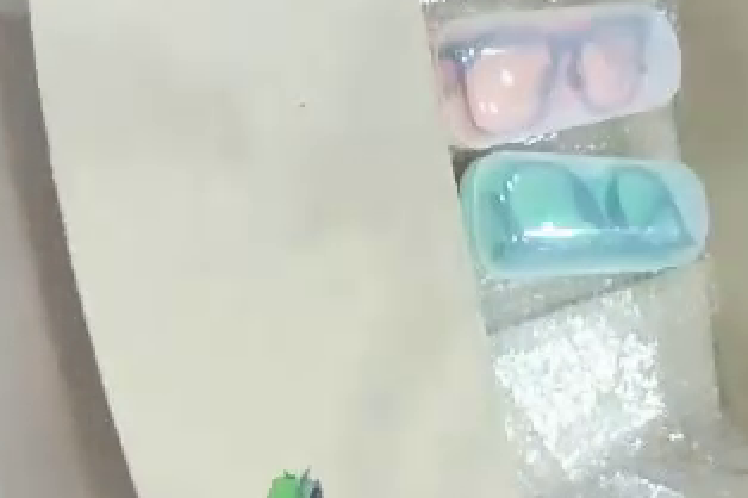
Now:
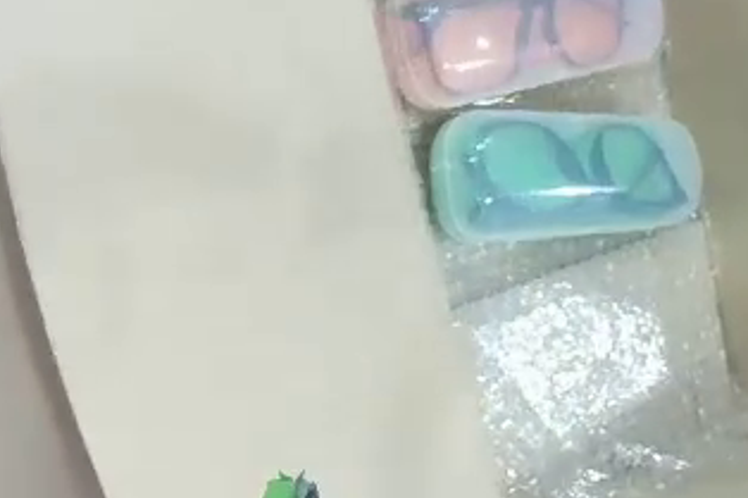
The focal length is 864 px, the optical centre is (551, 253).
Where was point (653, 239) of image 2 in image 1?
[658, 278]
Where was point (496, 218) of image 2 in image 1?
[518, 255]
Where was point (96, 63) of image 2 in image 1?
[159, 91]
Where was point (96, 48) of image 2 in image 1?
[160, 76]
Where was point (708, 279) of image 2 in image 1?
[704, 319]
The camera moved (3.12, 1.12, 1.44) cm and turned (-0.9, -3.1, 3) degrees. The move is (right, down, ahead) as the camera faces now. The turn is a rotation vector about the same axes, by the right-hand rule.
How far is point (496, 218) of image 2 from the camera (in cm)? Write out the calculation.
In image 1: (518, 255)
Lens distortion: small
Corrected for the turn = (518, 255) rotated by (0.9, 3.1, -3) degrees = (565, 242)
Parallax in x = 565 − 496 = 69 px
Pixels from centre = 565 − 551 = 14 px
Depth = (focal length × move right − pixels from centre × move ahead) ÷ parallax = (864 × 3.12 − 14 × 1.44) ÷ 69 = (2695.68 − 20.16) ÷ 69 = 2675.52 ÷ 69 = 38.8 cm
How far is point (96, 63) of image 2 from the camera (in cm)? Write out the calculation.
In image 1: (159, 91)
Lens distortion: too large to triangulate
Estimated depth ≈ 24.5 cm
